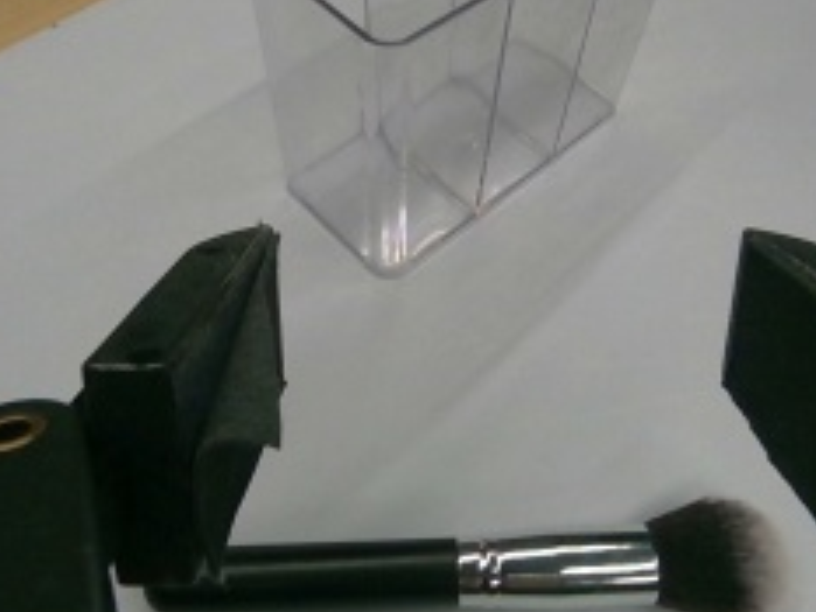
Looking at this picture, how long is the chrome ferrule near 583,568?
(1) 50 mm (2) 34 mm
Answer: 1
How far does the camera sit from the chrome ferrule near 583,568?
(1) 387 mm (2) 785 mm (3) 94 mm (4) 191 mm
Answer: 4
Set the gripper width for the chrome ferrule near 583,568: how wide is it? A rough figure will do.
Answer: 16 mm
